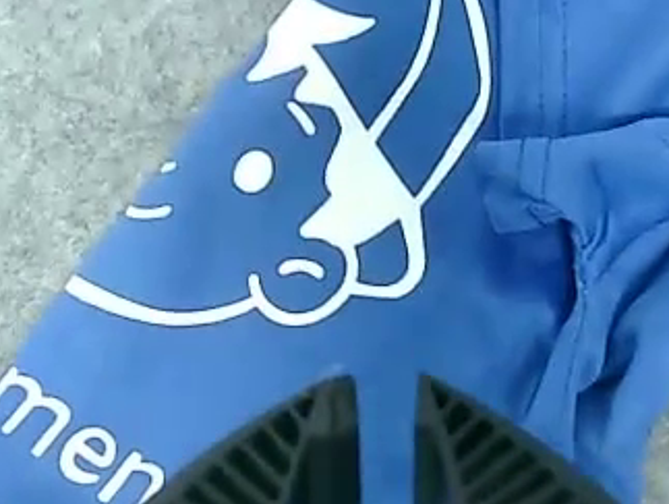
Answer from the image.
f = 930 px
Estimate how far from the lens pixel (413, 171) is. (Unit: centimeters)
23.9 cm
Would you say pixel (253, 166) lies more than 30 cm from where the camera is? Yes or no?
No
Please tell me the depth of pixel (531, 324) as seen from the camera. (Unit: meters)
0.225 m
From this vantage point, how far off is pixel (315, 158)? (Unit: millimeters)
242 mm
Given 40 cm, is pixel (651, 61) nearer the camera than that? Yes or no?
Yes
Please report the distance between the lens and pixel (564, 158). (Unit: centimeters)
20.9 cm
